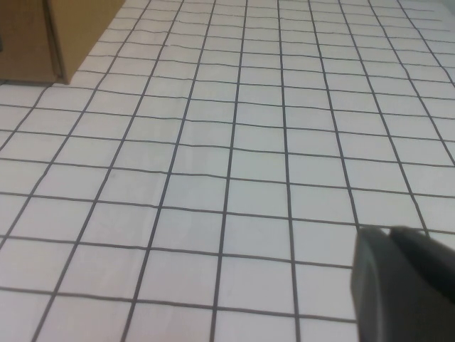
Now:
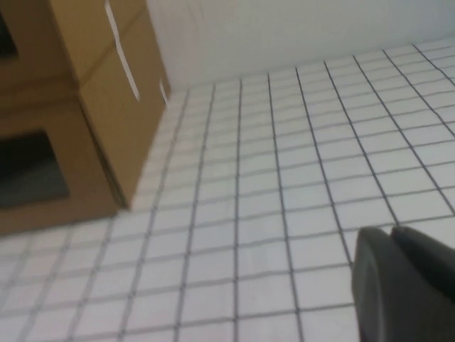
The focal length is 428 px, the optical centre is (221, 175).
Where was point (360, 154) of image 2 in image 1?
[321, 93]
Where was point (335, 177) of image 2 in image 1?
[292, 108]
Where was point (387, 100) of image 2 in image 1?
[361, 48]
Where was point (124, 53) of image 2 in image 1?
out of view
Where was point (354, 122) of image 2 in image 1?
[323, 61]
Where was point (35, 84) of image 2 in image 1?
out of view
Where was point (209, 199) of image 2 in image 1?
[158, 96]
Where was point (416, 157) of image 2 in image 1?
[373, 108]
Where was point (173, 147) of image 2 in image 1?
[130, 35]
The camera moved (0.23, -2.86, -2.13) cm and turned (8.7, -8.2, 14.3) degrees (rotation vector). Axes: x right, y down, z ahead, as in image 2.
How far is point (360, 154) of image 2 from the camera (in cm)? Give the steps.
Same point in image 1: (321, 93)
Lens distortion: small
With the camera's turn undone = (321, 93) rotated by (-8.7, 8.2, -14.3) degrees = (369, 126)
Shift in y = 126 - 154 = -28 px
Pixels from centre = 126 - 175 = -49 px
Depth = (focal length * move down - pixels from centre * move ahead) / shift = (428 * (-2.86) - (-49) * (-2.13)) / (-28) = (-1224.08 - 104.37) / (-28) = -1328.45 / (-28) = 47.4 cm
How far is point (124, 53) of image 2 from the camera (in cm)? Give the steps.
Same point in image 1: out of view, so can't triangulate
Depth: about 55.3 cm
